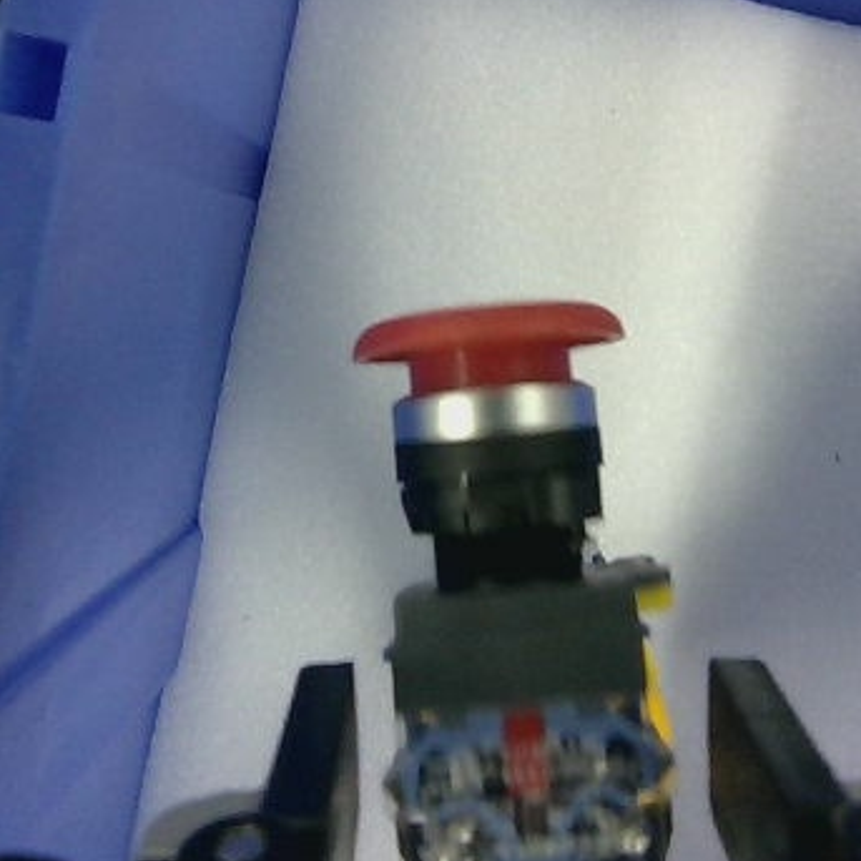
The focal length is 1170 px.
Query: I'm aiming for the foam: left or right from here?
Result: right
Query: The red-capped button at pixel 515,342 within 10 cm of the fingers' ends? (Y/N)
Result: Y
Query: How far in front of the tool tip does the foam sit along the gripper's axis, ignoring sideways offset?
Result: 8.6 cm
